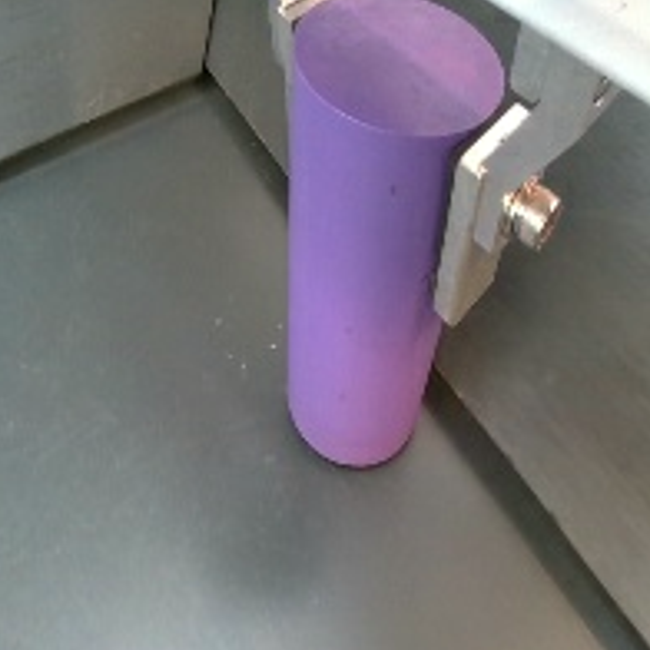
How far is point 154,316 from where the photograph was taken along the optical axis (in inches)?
8.39

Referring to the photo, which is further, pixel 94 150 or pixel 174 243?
pixel 94 150

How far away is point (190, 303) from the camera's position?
0.711ft

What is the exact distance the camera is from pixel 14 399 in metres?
0.19

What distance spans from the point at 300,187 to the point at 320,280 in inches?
0.81

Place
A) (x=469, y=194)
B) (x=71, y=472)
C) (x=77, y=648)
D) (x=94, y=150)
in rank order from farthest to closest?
(x=94, y=150), (x=71, y=472), (x=77, y=648), (x=469, y=194)

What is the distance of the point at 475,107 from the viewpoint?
11.8 cm

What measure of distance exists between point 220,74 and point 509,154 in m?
0.20

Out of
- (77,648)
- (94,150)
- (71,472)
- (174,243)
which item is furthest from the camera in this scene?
(94,150)

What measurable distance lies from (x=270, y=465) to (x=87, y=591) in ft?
0.20

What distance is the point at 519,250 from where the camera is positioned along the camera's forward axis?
0.18m

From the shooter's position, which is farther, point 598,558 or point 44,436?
point 44,436

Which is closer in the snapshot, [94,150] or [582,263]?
[582,263]

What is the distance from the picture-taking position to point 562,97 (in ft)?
0.31

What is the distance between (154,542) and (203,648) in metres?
0.03

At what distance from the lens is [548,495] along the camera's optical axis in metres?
0.17

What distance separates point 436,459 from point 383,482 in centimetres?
2.1

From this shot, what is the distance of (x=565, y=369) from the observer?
16.6cm

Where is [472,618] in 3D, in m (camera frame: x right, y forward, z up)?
(0.046, 0.161, -0.069)

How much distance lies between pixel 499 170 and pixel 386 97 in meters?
0.03

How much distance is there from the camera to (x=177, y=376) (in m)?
0.20

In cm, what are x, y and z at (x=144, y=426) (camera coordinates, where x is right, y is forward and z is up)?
(-6.5, 19.0, -2.7)

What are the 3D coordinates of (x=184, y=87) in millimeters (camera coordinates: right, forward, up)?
(-76, 283, 96)
